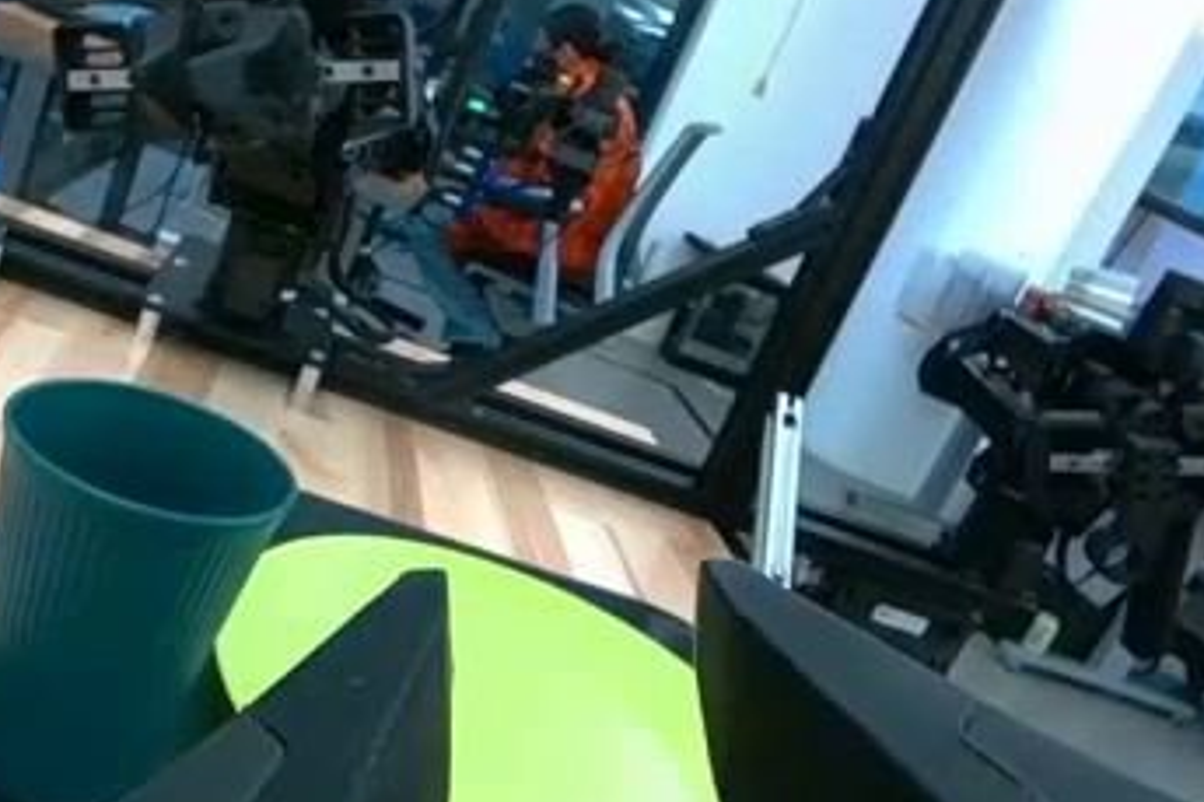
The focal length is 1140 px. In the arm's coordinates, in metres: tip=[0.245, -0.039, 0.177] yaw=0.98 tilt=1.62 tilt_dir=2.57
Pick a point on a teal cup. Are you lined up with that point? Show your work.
Teal cup: at (124, 530)
Spot straight below the gripper: below the picture
Gap right in the picture ≈ -0.065 m
Gap up in the picture ≈ 0.156 m
Picture right, in the arm's axes = (cos(yaw), sin(yaw)) = (cos(0.98), sin(0.98)) = (0.557, 0.830)
Picture up, in the arm's axes = (-sin(yaw), cos(yaw)) = (-0.830, 0.557)
Move = gap right · picture right + gap up · picture up = -0.065 · (0.557, 0.830) + 0.156 · (-0.830, 0.557) = (-0.166, 0.033) m
Target = tip + move = (0.245, -0.039) + (-0.166, 0.033) = (0.079, -0.006) m
Distance to move = √((-0.166)² + 0.033²) = 0.169 m
Lined up (within 0.02 m)? 0.169 ≥ 0.02, so no
